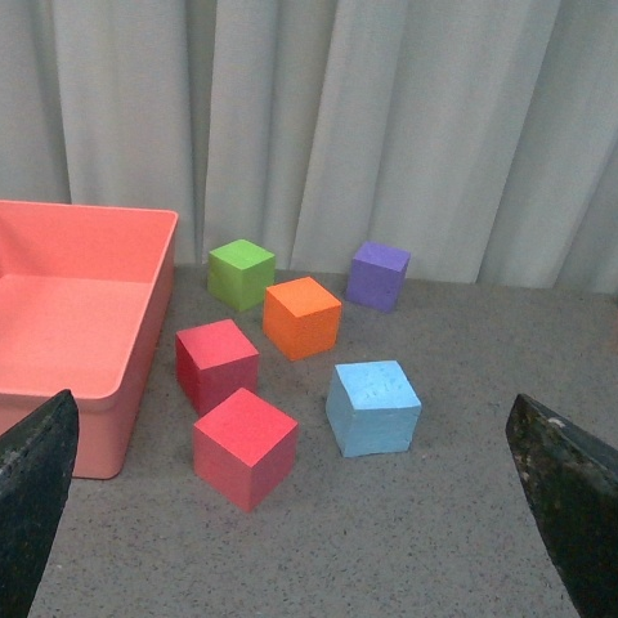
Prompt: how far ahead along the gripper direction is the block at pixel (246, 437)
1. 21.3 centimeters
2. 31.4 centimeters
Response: 1

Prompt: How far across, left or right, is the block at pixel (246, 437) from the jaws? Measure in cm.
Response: left by 0.6 centimeters

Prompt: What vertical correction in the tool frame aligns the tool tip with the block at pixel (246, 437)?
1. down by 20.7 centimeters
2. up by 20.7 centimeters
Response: 1

